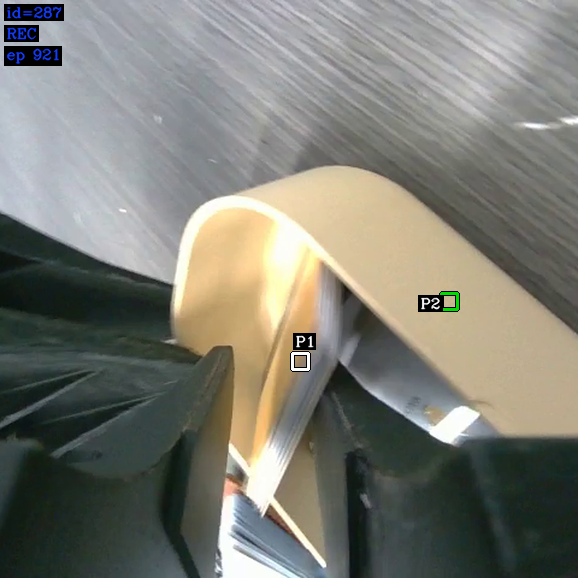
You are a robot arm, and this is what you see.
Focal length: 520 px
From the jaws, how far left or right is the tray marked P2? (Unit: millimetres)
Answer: 38 mm to the right.
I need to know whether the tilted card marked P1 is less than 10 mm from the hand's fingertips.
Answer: No.
